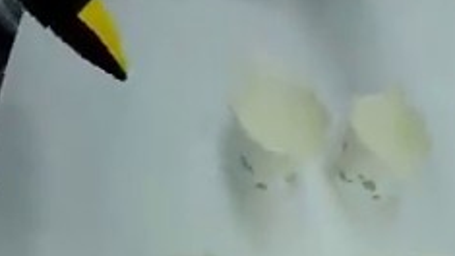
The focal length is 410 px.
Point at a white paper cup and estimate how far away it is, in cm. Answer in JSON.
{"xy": [386, 148], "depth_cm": 30.5}
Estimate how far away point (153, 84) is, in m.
0.388
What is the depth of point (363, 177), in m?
0.326
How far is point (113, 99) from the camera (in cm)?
36.7
